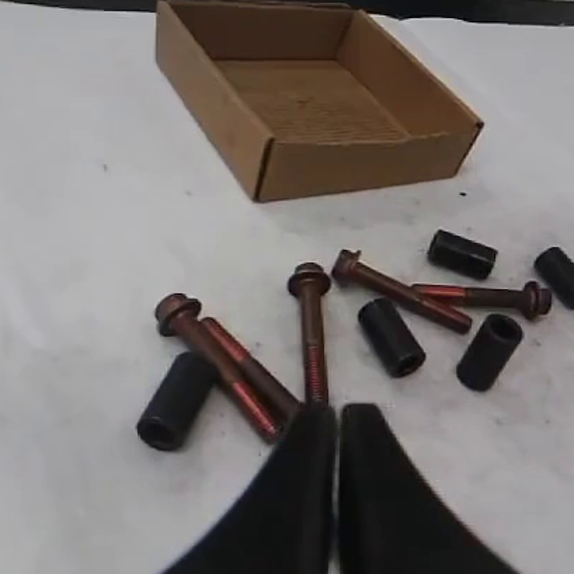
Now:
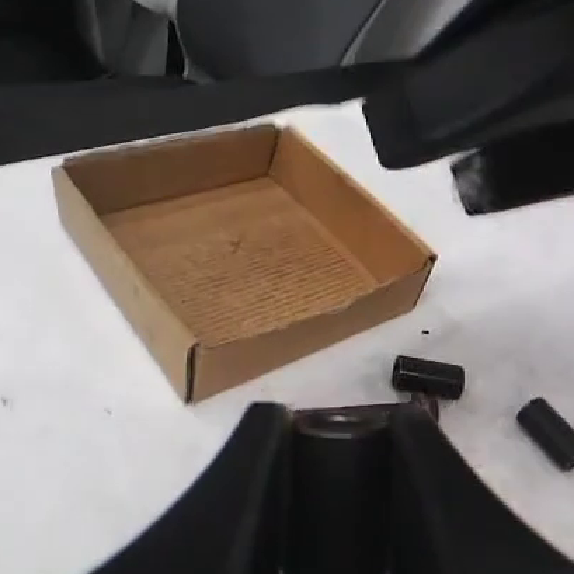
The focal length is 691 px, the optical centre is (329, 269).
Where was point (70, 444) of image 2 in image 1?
[159, 207]
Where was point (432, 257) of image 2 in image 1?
[479, 124]
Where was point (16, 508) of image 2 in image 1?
[114, 238]
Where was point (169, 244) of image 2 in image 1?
[245, 92]
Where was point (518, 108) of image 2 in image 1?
moved
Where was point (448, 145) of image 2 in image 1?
moved
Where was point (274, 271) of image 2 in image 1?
[335, 128]
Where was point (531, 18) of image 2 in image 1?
moved
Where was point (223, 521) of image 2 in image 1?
on the gripper
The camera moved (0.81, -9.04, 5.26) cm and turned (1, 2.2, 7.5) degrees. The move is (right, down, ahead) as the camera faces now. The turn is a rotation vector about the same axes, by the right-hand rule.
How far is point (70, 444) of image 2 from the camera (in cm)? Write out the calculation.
Match in image 1: (159, 207)
Lens distortion: small
Without the rotation = (159, 207) rotated by (-1, -2.2, -7.5) degrees = (125, 243)
Parallax in y = 243 - 444 = -201 px
Pixels from centre = 243 - 269 = -26 px
Depth = (focal length · move down - pixels from centre · move ahead) / parallax = (691 · (-9.04) - (-26) · 5.26) / (-201) = (-6246.64 - (-136.76)) / (-201) = -6109.88 / (-201) = 30.4 cm
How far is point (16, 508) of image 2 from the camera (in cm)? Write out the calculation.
Match in image 1: (114, 238)
Lens distortion: small
Without the rotation = (114, 238) rotated by (-1, -2.2, -7.5) degrees = (83, 280)
Parallax in y = 280 - 508 = -228 px
Pixels from centre = 280 - 269 = 11 px
Depth = (focal length · move down - pixels from centre · move ahead) / parallax = (691 · (-9.04) - 11 · 5.26) / (-228) = (-6246.64 - 57.86) / (-228) = -6304.5 / (-228) = 27.7 cm
